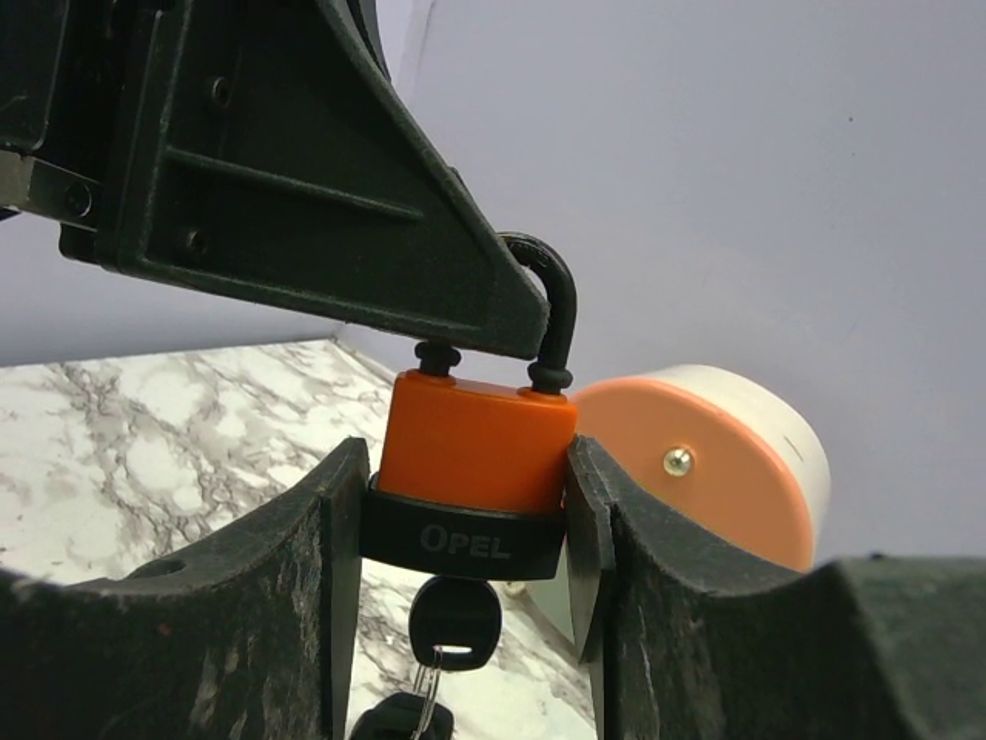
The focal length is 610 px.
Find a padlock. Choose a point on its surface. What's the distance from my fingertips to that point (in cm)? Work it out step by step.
Where the fingertips would meet: pixel (468, 447), depth ≈ 14.9 cm
Padlock: pixel (464, 497), depth ≈ 13.2 cm
Ahead = object depth - fingertip depth = 13.2 - 14.9 = -1.7 cm
Right of the fingertips ≈ 0.0 cm
Down from the fingertips ≈ 0.9 cm
Straight-line distance = sqrt(ahead^2 + right^2 + down^2) = sqrt((-1.7)^2 + 0.0^2 + 0.9^2) = 1.9 cm
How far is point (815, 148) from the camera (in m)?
0.564
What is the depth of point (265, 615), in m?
0.070
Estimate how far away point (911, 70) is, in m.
0.514
